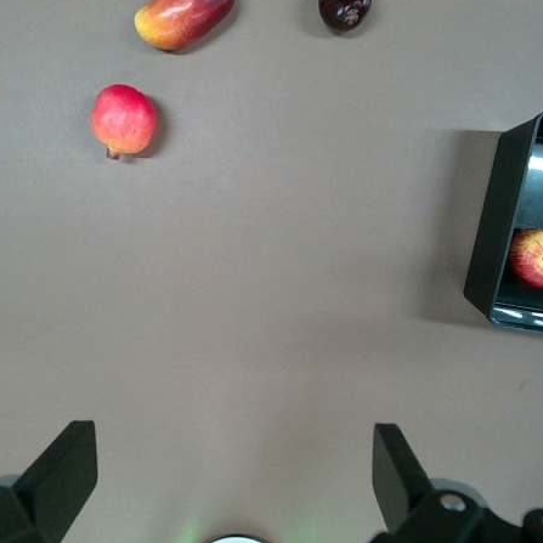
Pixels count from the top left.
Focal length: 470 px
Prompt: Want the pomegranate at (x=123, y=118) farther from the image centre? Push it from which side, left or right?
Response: Right

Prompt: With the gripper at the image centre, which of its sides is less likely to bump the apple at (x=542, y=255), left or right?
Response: Left

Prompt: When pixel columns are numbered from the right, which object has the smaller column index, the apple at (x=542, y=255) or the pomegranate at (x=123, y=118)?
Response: The apple

